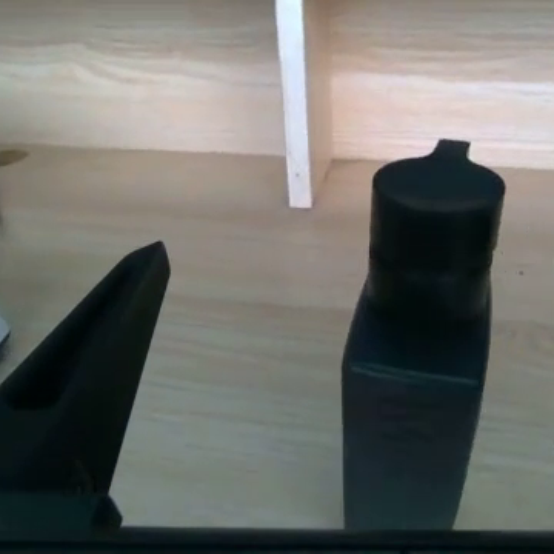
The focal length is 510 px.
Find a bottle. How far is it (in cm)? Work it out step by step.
Position in the image: (417, 383)
Endpoints: (351, 327), (488, 347)
Size in pixels = √((488 − 351)² + (347 − 327)²) = 138 px
Actual size ≈ 3.3 cm
Depth = focal length × actual size ÷ size in pixels = 510 × 3.3 ÷ 138 = 12.2 cm
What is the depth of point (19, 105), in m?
0.524
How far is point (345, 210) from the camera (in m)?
0.389
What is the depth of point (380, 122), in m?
0.438
